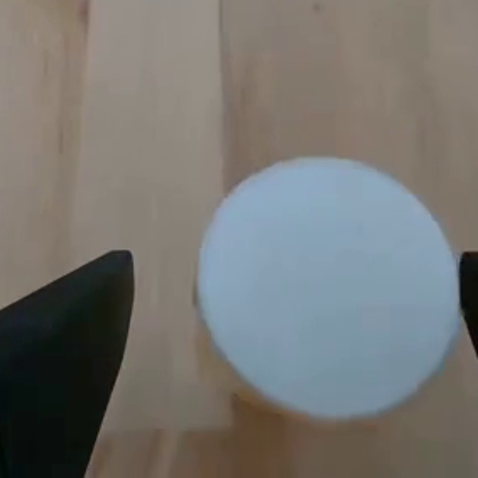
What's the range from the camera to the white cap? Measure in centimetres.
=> 9.1 cm
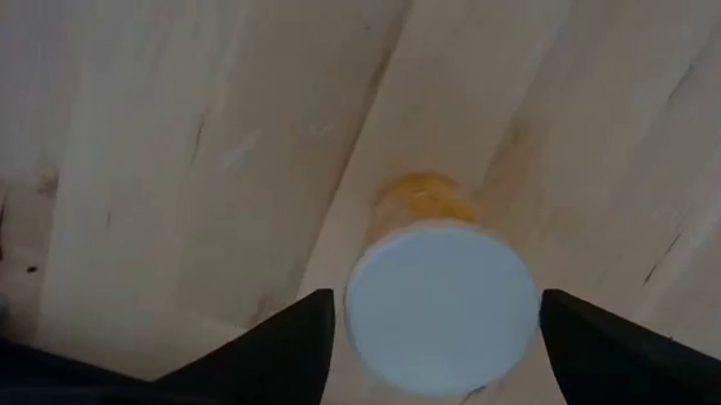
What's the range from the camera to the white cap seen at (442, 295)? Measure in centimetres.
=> 10.4 cm
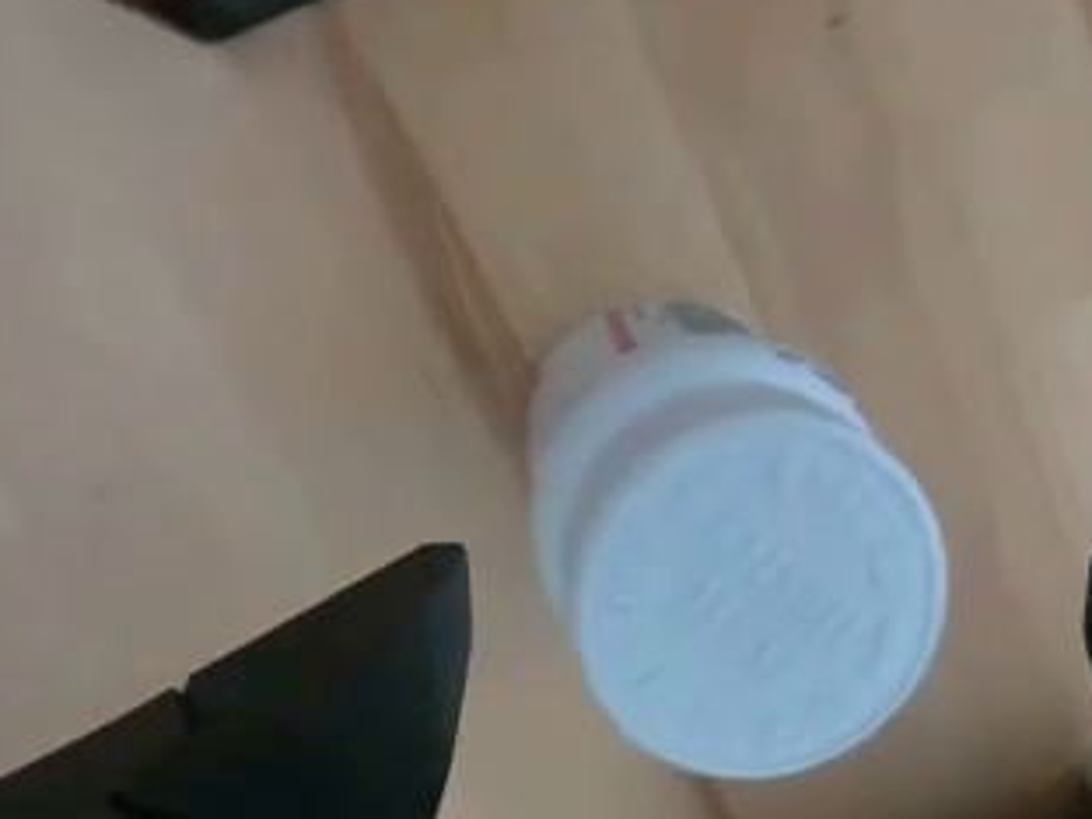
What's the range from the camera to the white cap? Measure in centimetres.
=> 11.0 cm
